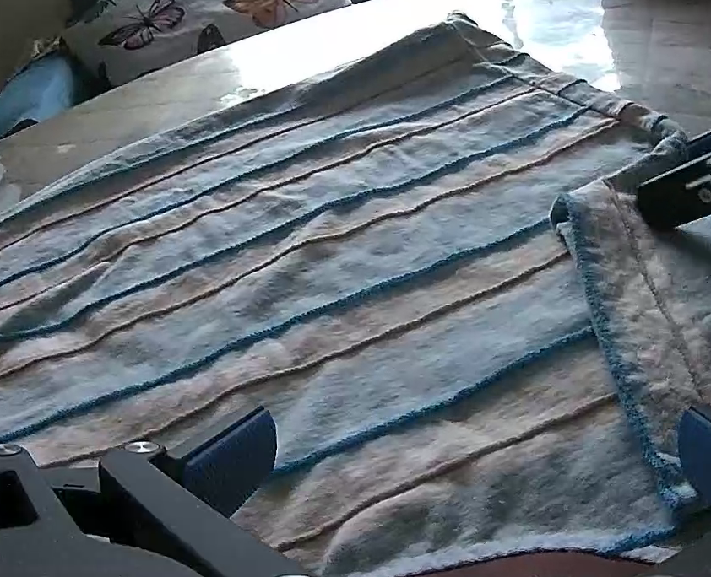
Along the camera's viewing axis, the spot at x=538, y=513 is 14cm out.
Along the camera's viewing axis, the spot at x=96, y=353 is 24cm out.
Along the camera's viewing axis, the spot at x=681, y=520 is 12cm out.
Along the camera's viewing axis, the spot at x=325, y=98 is 37cm out.
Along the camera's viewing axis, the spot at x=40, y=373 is 23cm out.
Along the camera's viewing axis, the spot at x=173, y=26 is 134cm out.
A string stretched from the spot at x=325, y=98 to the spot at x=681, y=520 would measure 31cm.
